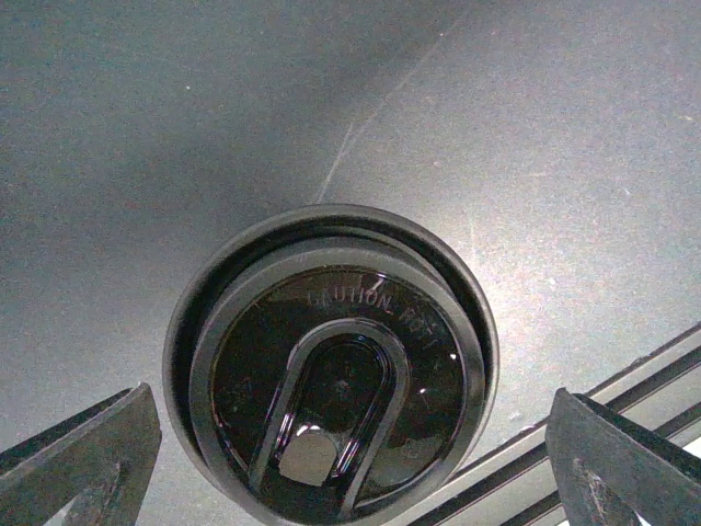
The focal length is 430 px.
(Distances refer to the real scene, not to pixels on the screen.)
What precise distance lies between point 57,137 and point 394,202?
153 mm

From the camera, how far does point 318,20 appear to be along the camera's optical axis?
0.191 metres

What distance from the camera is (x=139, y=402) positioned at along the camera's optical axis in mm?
87

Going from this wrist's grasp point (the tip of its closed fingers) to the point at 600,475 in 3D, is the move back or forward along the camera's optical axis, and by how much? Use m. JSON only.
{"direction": "back", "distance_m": 0.019}

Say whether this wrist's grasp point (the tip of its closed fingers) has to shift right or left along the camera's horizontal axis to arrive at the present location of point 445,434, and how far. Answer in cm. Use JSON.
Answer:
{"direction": "right", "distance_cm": 2.3}

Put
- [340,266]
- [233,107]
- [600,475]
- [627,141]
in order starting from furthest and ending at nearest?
[627,141] → [233,107] → [340,266] → [600,475]

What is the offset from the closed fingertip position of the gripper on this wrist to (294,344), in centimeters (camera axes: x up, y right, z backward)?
(1.5, -1.4, -0.6)

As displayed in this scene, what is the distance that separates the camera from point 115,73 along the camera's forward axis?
185mm

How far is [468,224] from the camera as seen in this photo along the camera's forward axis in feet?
0.691

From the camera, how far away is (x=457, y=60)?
0.200 metres

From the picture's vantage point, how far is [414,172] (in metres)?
0.205

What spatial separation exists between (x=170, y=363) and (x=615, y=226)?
0.710 ft

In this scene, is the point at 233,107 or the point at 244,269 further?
the point at 233,107

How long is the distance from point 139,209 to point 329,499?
0.496 feet

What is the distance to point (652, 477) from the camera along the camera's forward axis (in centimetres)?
6.3

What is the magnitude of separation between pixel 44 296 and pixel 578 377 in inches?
10.55

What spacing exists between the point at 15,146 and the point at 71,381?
0.357 feet

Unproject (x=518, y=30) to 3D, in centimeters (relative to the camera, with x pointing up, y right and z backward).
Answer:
(11.1, 7.9, -20.1)

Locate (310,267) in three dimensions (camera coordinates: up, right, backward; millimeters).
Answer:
(0, -9, -98)

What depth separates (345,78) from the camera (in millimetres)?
196

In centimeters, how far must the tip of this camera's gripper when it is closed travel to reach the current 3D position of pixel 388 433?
1.6

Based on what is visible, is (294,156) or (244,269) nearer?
(244,269)

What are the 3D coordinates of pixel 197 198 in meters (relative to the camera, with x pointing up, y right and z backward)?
(0.031, -0.070, -0.196)

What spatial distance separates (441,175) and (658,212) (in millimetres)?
118

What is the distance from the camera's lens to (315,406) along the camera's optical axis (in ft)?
0.350

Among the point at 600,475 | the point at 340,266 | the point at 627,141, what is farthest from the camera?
the point at 627,141

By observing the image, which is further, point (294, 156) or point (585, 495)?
point (294, 156)
